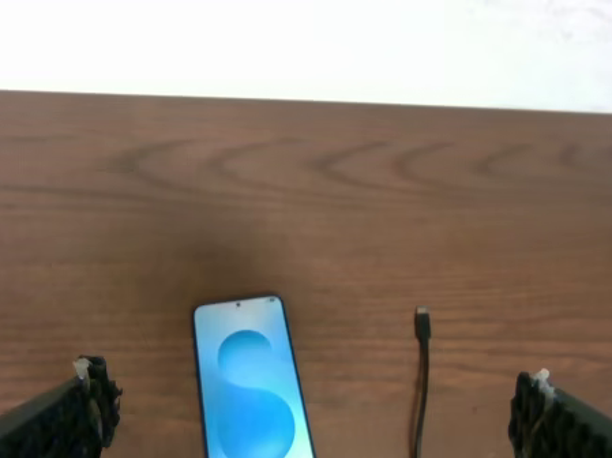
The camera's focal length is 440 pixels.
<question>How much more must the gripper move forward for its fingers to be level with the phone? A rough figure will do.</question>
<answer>approximately 16 cm</answer>
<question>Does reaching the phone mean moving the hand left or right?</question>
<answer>left</answer>
